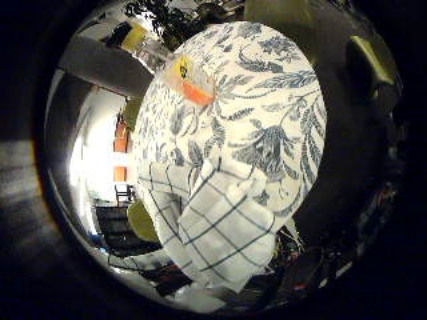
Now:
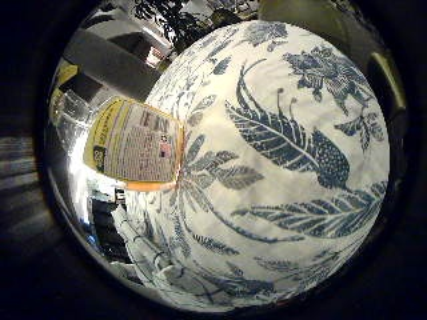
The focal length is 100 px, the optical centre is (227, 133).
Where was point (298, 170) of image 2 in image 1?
[265, 71]
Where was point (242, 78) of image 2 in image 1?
[240, 52]
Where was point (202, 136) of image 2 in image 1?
[225, 75]
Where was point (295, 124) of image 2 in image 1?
[262, 61]
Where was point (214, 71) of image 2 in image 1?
[224, 51]
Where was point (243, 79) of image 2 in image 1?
[241, 52]
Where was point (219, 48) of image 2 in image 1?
[223, 39]
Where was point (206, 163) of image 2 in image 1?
[230, 82]
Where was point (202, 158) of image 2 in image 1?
[227, 81]
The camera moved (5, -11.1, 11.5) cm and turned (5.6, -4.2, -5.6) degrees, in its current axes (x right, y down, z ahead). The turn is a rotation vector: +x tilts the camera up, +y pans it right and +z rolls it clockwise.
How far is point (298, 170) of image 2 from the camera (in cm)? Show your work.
In image 1: (265, 71)
Lens distortion: too large to triangulate
Estimated depth ≈ 4.9 cm
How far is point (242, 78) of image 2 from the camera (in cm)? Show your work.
In image 1: (240, 52)
Lens distortion: too large to triangulate
Estimated depth ≈ 9.7 cm
